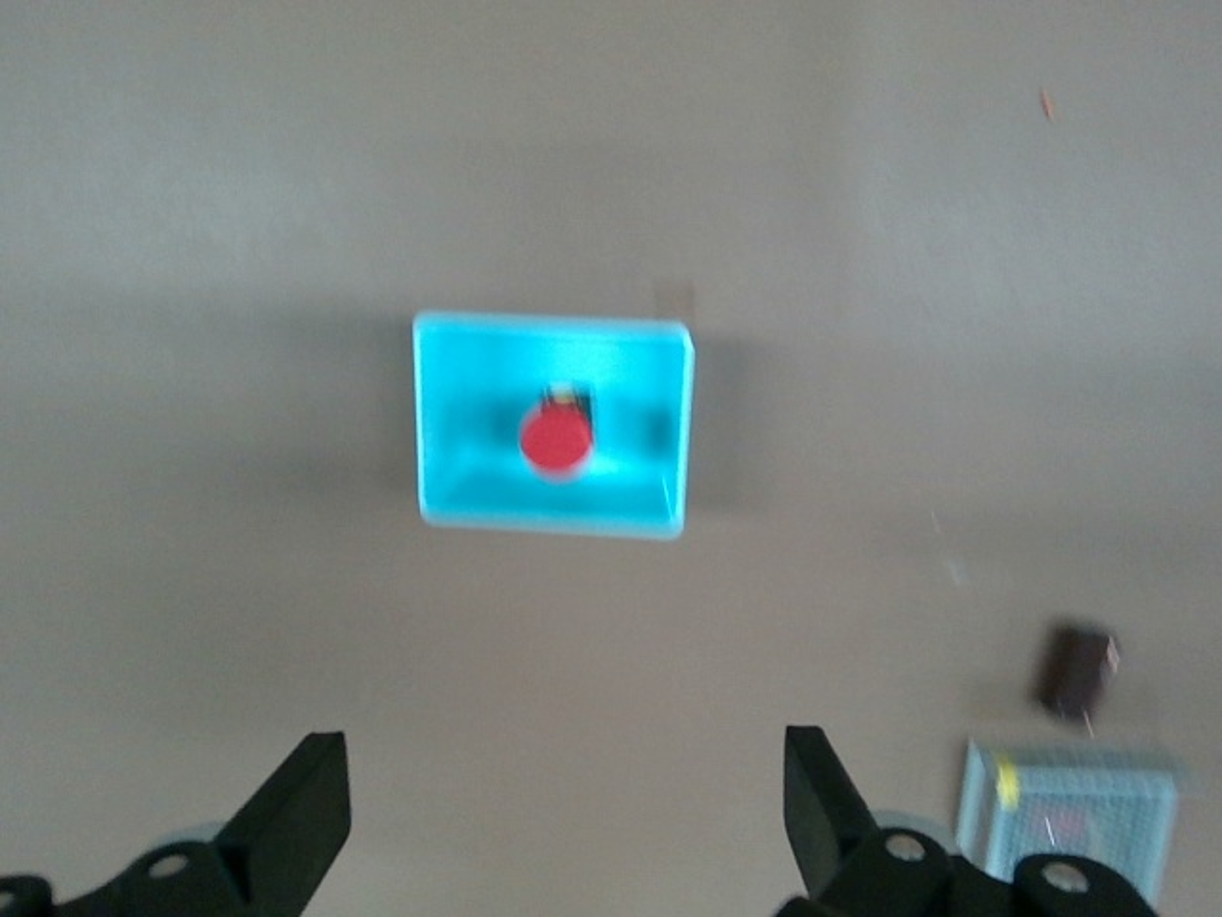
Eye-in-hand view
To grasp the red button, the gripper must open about 3.8 cm.
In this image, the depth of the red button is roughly 38.5 cm.
